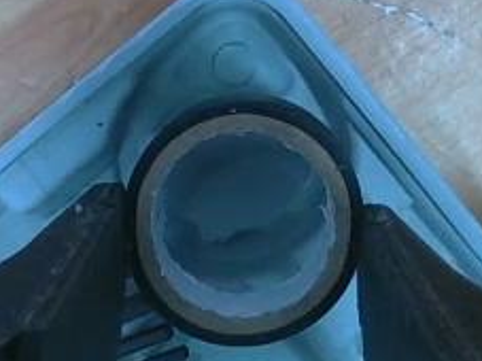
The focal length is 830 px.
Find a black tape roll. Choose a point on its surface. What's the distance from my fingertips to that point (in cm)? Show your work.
Where the fingertips would meet: at (244, 217), depth ≈ 14.9 cm
Black tape roll: at (243, 192), depth ≈ 16.1 cm
Forward = object depth - fingertip depth = 16.1 - 14.9 = 1.2 cm
Right of the fingertips ≈ 0.0 cm
Down from the fingertips ≈ -0.3 cm
Distance = √(forward² + right² + down²) = √(1.2² + 0.0² + (-0.3)²) = 1.2 cm
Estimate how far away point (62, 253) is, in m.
0.112
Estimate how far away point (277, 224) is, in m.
0.163
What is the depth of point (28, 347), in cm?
8.3
